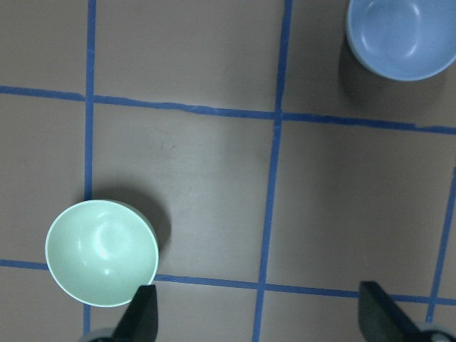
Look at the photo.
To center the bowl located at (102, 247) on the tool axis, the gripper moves 18.7 centimeters to the left and 7.6 centimeters down.
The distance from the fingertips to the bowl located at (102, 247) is 34.4 centimeters.
